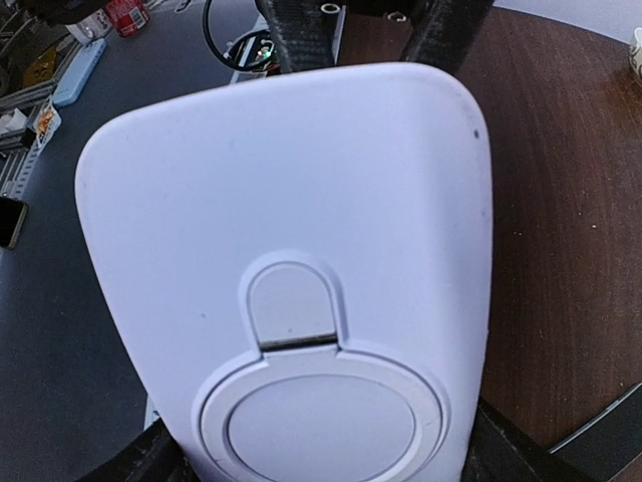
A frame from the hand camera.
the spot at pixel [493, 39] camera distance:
37.1 cm
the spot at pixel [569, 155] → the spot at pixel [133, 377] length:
50.4 cm
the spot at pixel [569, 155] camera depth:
30.2 cm
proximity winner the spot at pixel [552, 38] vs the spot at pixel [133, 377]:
The spot at pixel [133, 377]
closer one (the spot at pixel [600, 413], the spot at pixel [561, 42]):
The spot at pixel [600, 413]
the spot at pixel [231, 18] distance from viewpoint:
43.4 cm
